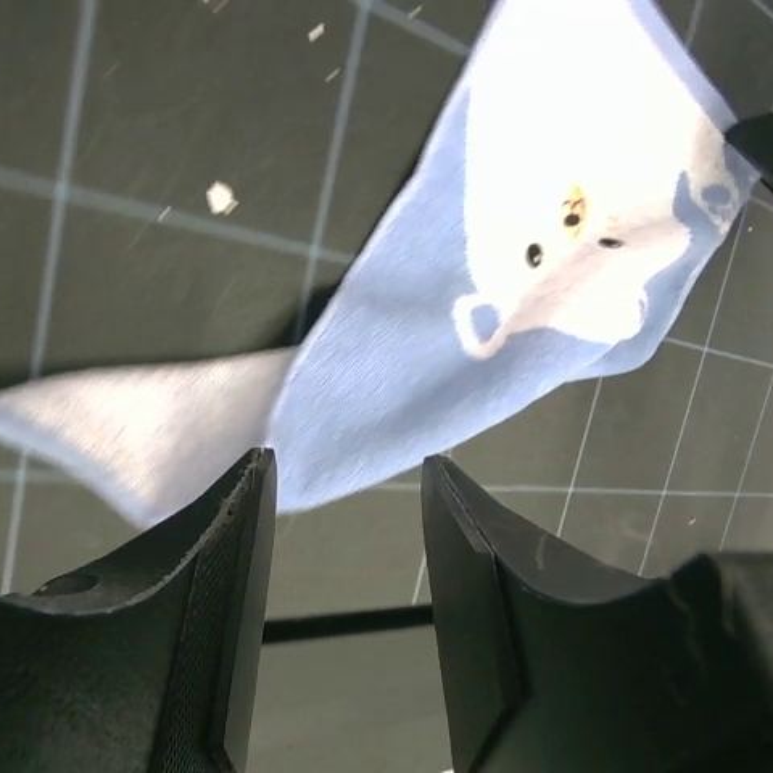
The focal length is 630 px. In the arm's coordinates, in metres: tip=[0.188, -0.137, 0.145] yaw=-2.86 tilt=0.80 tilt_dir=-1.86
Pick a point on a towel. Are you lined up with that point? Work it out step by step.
Towel: pixel (577, 186)
Spot straight below the gripper: (192, 370)
Offset right in the image ≈ 0.216 m
Offset up in the image ≈ 0.083 m
Image right, in the arm's axes = (cos(yaw), sin(yaw)) = (cos(-2.86), sin(-2.86)) = (-0.961, -0.278)
Image up, in the arm's axes = (-sin(yaw), cos(yaw)) = (0.278, -0.961)
Move = offset right × image right + offset up × image up = 0.216 × (-0.961, -0.278) + 0.083 × (0.278, -0.961) = (-0.185, -0.140) m
Goal = tip + move = (0.188, -0.137) + (-0.185, -0.140) = (0.003, -0.277) m
Length of the move = √((-0.185)² + (-0.140)²) = 0.232 m
Lined up (within 0.02 m)? 0.232 ≥ 0.02, so no
